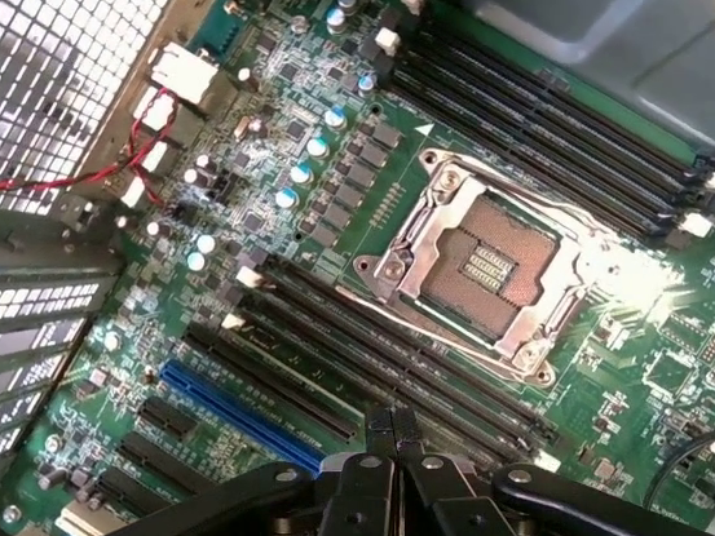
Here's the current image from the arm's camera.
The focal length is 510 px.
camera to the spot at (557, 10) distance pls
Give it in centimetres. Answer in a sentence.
In camera coordinates, the spot at (557, 10) has a depth of 19.8 centimetres.

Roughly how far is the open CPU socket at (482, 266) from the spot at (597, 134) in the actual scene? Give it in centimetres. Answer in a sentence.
Going straight from the open CPU socket at (482, 266) to the spot at (597, 134) covers 7.6 centimetres.

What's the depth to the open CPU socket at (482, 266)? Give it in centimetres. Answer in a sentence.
From the viewpoint of this photo, the open CPU socket at (482, 266) is 22.5 centimetres away.

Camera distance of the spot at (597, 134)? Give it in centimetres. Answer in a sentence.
The camera is separated from the spot at (597, 134) by 22.2 centimetres.

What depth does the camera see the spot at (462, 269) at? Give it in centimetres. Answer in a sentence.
The spot at (462, 269) appears at a camera distance of 22.4 centimetres.

